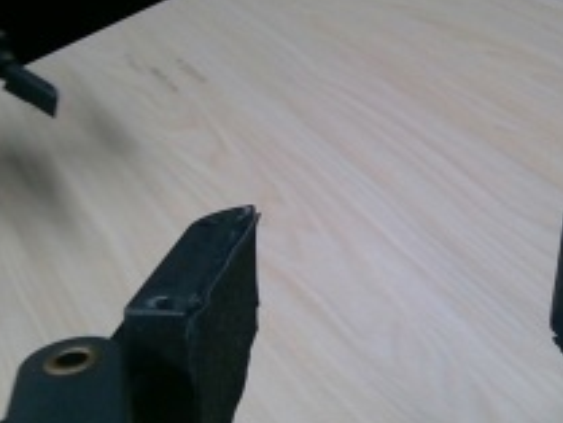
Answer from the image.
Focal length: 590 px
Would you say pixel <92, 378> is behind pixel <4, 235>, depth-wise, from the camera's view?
no
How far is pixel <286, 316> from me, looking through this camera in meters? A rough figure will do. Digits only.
0.36
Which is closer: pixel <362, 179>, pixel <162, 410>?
pixel <162, 410>
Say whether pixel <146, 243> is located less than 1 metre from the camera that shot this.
yes
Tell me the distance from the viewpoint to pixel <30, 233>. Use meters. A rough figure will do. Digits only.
0.45
